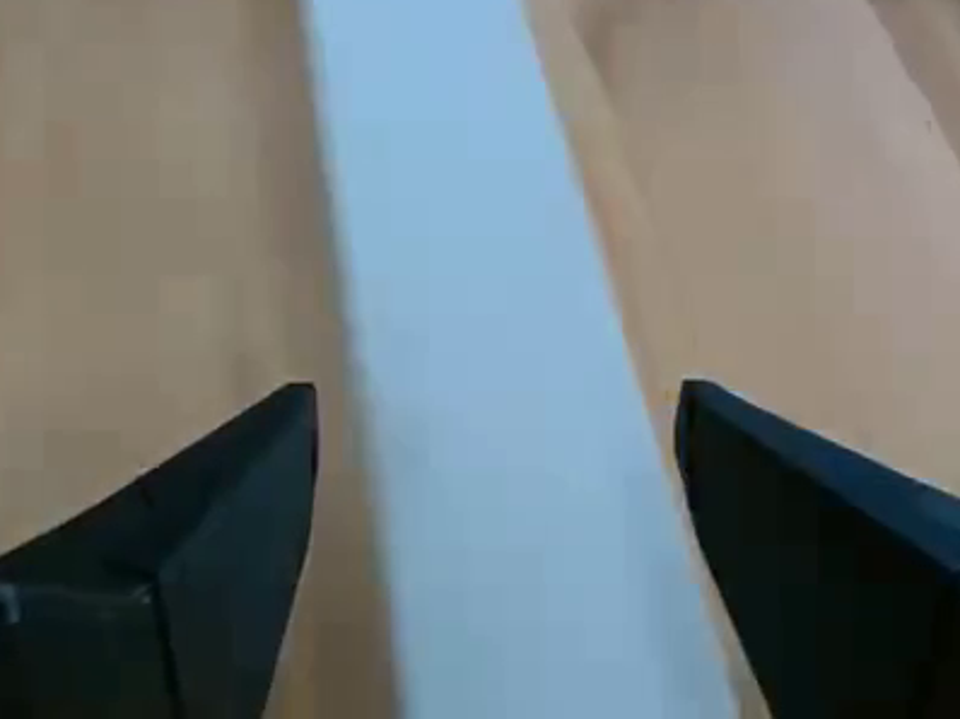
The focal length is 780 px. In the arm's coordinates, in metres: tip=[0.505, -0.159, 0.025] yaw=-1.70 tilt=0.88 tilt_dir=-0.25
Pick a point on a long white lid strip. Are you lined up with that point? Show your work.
Long white lid strip: pixel (551, 618)
Where the gripper would land if it went straight down: (463, 486)
Offset right in the picture ≈ 0.015 m
Offset up in the picture ≈ -0.022 m
Picture right, in the arm's axes = (cos(yaw), sin(yaw)) = (cos(-1.70), sin(-1.70)) = (-0.129, -0.992)
Picture up, in the arm's axes = (-sin(yaw), cos(yaw)) = (0.992, -0.129)
Move = offset right × picture right + offset up × picture up = 0.015 × (-0.129, -0.992) + (-0.022) × (0.992, -0.129) = (-0.024, -0.012) m
New position = tip + move = (0.505, -0.159) + (-0.024, -0.012) = (0.481, -0.171) m
Distance to move = √((-0.024)² + (-0.012)²) = 0.027 m
Lined up (within 0.02 m)? 0.027 ≥ 0.02, so no
